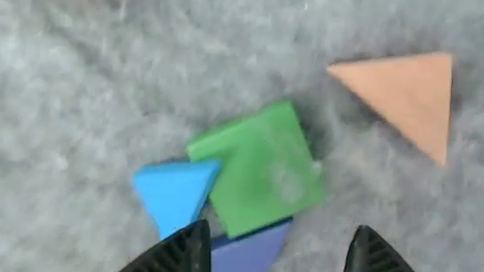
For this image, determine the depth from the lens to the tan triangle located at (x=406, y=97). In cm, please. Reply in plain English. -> The tan triangle located at (x=406, y=97) has a depth from the camera of 12.8 centimeters.
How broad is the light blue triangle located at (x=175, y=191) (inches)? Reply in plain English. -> In reality, the light blue triangle located at (x=175, y=191) is 0.8 inches wide.
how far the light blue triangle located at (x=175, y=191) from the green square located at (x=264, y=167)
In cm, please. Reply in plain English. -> The distance from the light blue triangle located at (x=175, y=191) to the green square located at (x=264, y=167) is 3.0 centimeters.
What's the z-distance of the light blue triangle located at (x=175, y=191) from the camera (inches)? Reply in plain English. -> The range from the camera to the light blue triangle located at (x=175, y=191) is 5.4 inches.
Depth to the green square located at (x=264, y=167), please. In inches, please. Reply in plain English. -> The depth of the green square located at (x=264, y=167) is 5.4 inches.
